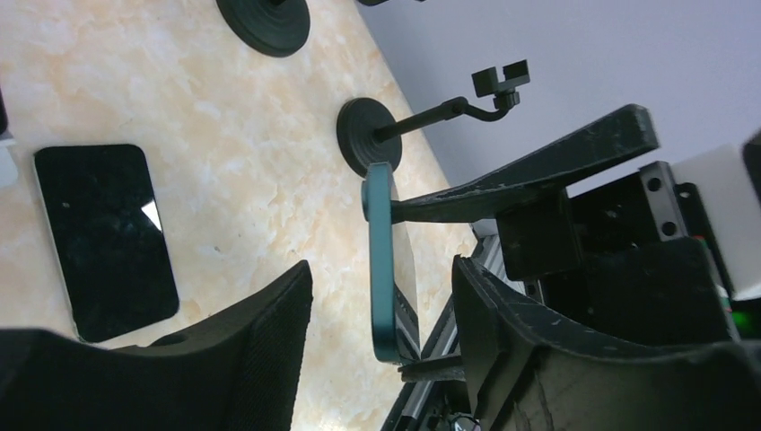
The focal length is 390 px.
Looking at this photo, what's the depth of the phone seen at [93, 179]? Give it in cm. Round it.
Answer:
29 centimetres
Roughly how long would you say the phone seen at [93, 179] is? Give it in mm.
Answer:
144 millimetres
